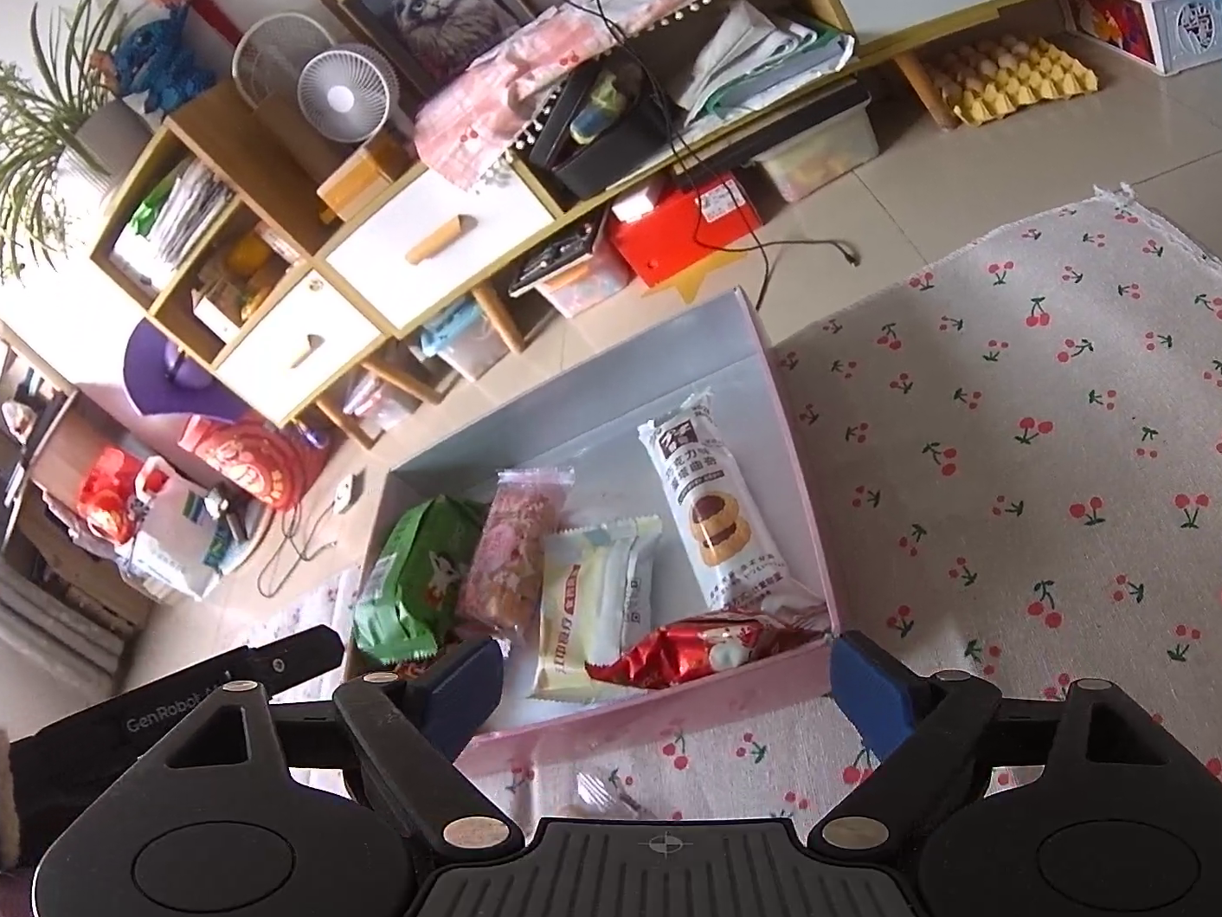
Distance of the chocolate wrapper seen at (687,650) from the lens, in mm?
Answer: 206 millimetres
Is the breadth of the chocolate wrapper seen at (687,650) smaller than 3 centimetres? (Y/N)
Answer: Y
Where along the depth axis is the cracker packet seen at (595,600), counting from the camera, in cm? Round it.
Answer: 28 centimetres
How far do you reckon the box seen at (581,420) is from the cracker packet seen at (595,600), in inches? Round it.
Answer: 5 inches
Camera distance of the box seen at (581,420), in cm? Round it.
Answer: 37 centimetres
